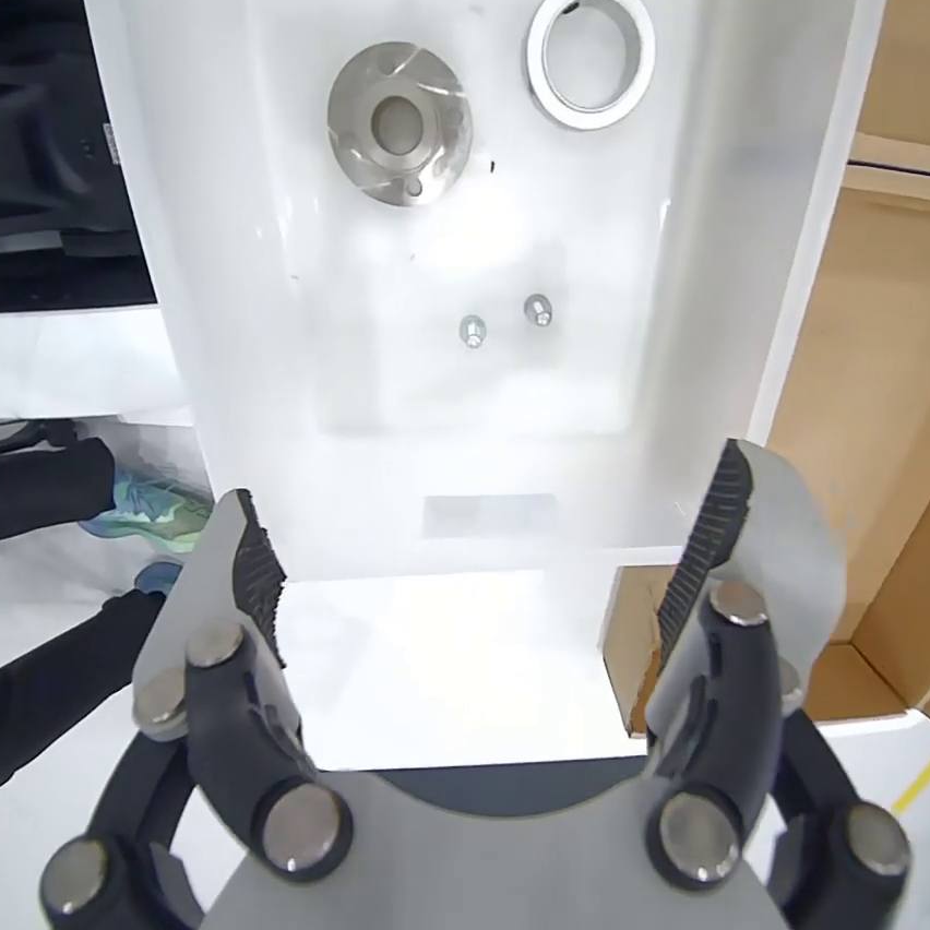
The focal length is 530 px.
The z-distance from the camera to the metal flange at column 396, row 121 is 19.0 cm.
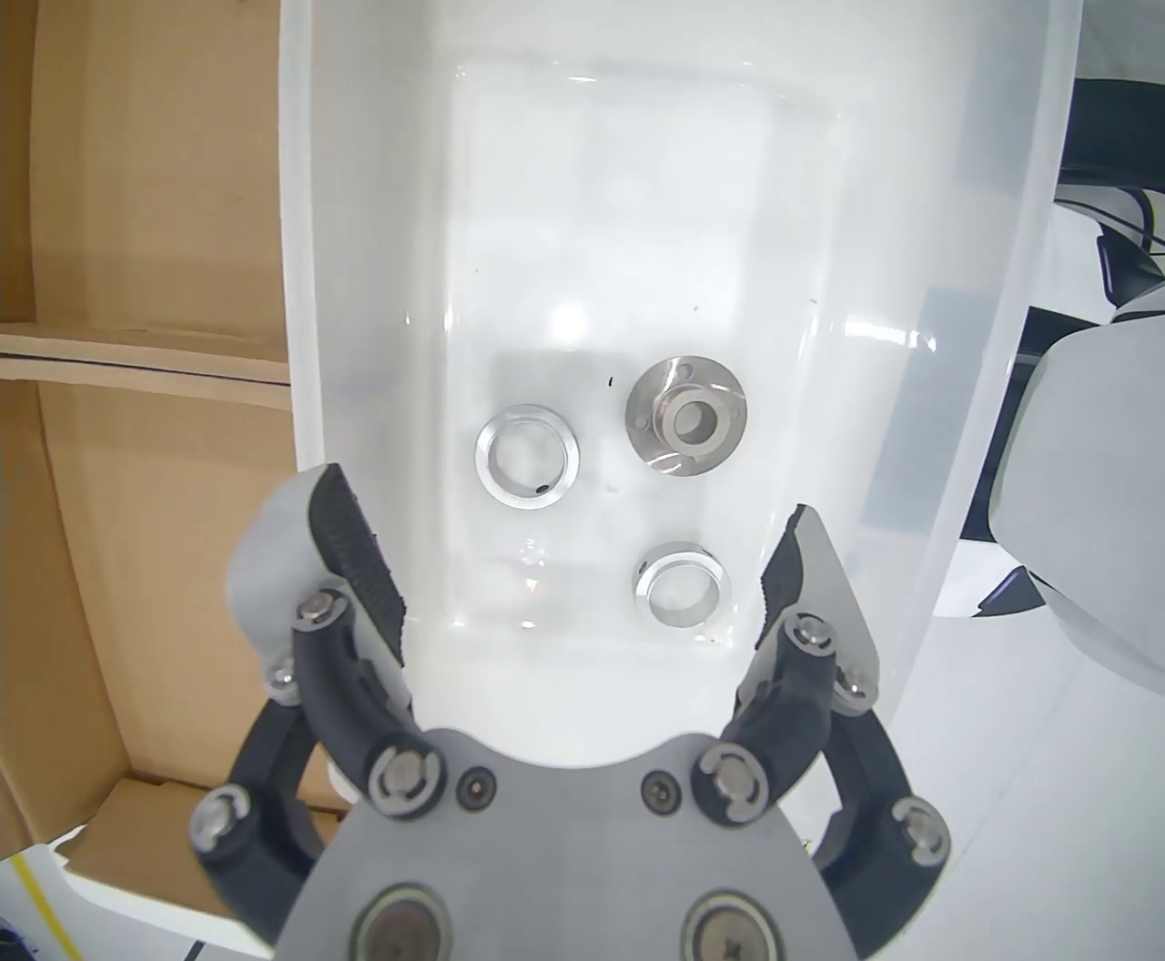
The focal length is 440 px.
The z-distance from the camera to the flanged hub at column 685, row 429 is 19.3 cm.
